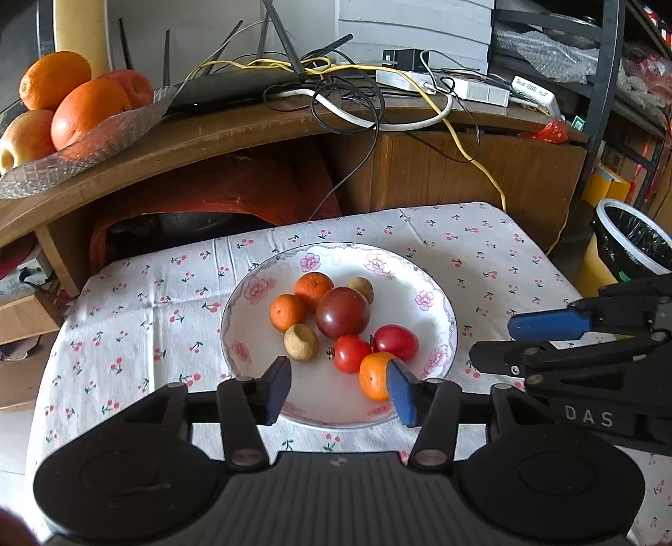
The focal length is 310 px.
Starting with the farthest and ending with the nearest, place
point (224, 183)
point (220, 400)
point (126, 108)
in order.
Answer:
1. point (224, 183)
2. point (126, 108)
3. point (220, 400)

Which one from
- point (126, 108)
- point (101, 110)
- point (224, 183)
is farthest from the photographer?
point (224, 183)

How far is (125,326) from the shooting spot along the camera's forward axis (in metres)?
0.257

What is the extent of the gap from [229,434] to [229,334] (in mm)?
167

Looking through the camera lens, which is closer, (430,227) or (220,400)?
(220,400)

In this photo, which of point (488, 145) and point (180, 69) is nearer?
point (488, 145)

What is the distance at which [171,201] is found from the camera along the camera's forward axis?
1.082 feet

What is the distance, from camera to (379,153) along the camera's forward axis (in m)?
0.348

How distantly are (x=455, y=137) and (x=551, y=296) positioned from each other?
21.7 cm

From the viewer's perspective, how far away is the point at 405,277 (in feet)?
0.929

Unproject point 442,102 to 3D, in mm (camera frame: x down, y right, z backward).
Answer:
(-260, 144, -357)

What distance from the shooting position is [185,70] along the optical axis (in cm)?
41.6

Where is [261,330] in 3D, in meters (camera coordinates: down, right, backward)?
(0.032, -0.062, -0.250)

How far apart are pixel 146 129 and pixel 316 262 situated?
22.7 cm

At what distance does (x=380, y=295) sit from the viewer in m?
0.284

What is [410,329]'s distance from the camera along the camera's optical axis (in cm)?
25.8

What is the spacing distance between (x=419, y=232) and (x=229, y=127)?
24.1 cm

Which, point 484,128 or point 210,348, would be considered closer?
point 210,348

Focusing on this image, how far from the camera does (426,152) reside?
1.132 feet

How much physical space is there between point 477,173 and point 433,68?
10.79 inches

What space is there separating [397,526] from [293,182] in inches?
18.26

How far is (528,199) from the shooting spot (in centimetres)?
44.2

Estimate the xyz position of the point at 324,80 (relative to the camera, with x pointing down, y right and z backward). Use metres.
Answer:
(-0.275, -0.017, -0.341)
